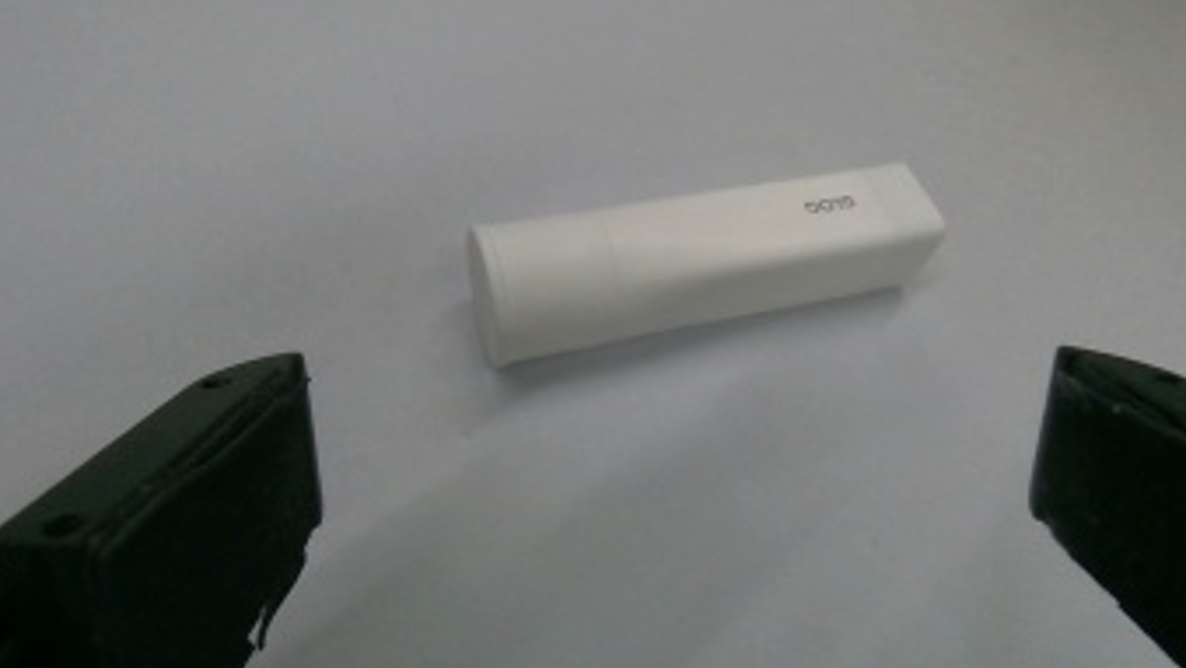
Input: How long is the short white capped tube near (704, 260) in reality?
Output: 9.1 centimeters.
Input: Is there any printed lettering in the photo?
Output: Yes, there is some small dark lettering.
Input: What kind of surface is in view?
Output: It is a plain, smooth, pale grey surface.
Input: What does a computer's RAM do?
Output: It temporarily holds the data and programs that the computer is currently using.
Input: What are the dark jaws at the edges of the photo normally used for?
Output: They are normally used for gripping and picking up objects.
